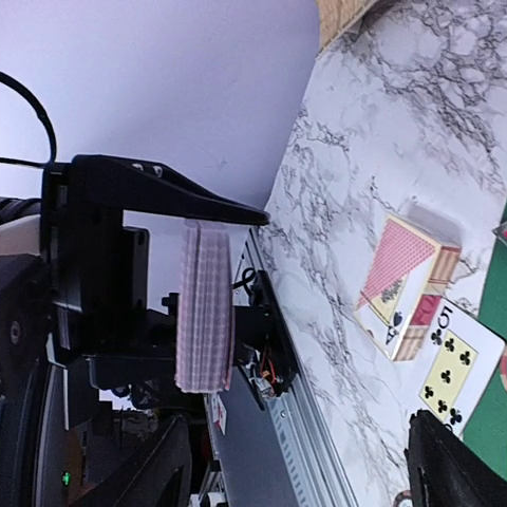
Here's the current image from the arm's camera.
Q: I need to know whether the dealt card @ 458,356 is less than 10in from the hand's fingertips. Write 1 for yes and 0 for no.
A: 1
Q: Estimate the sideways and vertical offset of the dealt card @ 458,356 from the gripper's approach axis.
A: 4.0in right / 2.5in down
